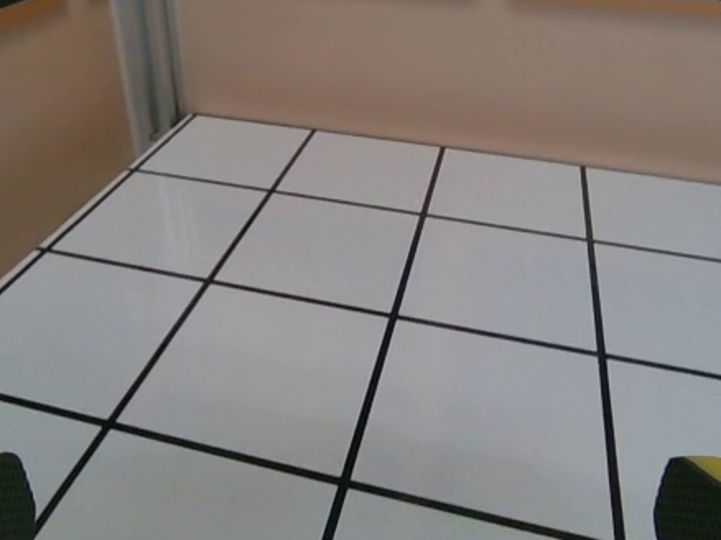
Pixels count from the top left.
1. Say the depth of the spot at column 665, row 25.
Approximately 17 in
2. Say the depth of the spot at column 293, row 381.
Approximately 11 in
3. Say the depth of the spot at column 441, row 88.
Approximately 19 in
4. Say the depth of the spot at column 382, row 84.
Approximately 20 in
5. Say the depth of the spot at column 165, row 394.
Approximately 11 in
